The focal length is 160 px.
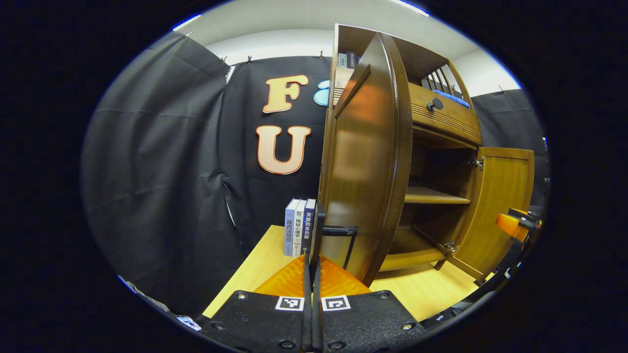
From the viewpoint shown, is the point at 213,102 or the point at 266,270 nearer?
the point at 266,270

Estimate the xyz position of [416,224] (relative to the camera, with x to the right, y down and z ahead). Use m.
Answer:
(0.525, 0.263, 0.628)

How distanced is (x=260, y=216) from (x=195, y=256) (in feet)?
1.74

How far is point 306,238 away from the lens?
547mm

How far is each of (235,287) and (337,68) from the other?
0.73 m

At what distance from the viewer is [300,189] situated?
82.8cm

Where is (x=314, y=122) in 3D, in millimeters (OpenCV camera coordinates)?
(18, -327, 773)

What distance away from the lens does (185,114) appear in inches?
22.49

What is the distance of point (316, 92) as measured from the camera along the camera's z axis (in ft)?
2.47

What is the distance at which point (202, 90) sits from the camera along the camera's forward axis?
0.62 meters

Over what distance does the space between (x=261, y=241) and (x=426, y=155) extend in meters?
0.93

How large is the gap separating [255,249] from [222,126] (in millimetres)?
790

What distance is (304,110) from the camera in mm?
766

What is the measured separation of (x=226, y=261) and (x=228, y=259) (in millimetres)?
26

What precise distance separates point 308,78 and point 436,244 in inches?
45.15

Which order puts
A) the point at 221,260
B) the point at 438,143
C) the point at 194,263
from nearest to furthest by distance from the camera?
the point at 438,143
the point at 194,263
the point at 221,260

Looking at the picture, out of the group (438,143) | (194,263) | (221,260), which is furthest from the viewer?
(221,260)

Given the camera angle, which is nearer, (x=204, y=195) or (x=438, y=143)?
(x=438, y=143)

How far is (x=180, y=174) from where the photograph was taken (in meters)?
0.59

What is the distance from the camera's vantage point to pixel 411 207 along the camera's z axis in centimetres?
64.3

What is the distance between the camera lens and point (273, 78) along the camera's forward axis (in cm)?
74.9

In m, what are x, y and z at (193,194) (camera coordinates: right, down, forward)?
(-0.640, 0.104, 0.676)

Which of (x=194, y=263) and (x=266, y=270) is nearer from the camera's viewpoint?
(x=266, y=270)
